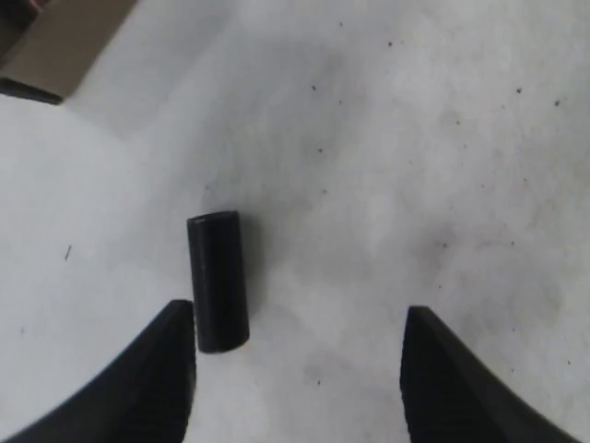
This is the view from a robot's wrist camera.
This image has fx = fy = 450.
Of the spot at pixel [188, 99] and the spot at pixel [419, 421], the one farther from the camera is the spot at pixel [188, 99].
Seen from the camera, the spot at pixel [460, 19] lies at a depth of 0.152 meters.
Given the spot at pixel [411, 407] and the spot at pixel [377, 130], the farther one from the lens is the spot at pixel [377, 130].
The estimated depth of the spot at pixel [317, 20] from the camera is 0.152 meters.
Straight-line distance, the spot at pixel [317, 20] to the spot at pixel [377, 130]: 0.041 meters.
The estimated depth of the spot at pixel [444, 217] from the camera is 0.157 meters.
